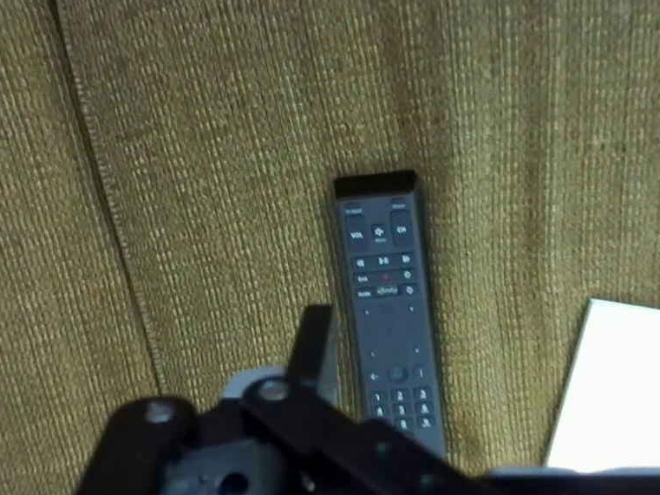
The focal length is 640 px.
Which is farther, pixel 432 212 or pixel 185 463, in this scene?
pixel 432 212

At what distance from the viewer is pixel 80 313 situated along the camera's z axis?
39.1cm

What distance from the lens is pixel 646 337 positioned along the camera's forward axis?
0.364 meters

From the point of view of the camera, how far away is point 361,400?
0.387 meters

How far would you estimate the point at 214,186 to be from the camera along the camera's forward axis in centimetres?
36.4

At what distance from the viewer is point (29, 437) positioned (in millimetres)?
411

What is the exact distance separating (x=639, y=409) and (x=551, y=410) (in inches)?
2.10

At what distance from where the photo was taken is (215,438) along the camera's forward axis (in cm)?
11.1

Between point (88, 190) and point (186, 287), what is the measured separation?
77 mm

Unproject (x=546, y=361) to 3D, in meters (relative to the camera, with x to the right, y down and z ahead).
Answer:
(0.131, 0.069, 0.375)

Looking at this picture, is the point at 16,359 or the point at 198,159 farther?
the point at 16,359

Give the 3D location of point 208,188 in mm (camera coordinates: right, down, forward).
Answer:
(-67, -33, 365)

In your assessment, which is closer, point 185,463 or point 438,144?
point 185,463

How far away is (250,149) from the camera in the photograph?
0.355 m

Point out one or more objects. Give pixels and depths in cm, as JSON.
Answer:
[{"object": "remote", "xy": [389, 320], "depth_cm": 36.1}]

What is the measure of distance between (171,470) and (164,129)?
0.945ft

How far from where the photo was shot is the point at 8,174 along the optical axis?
374mm

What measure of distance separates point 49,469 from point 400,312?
247 mm
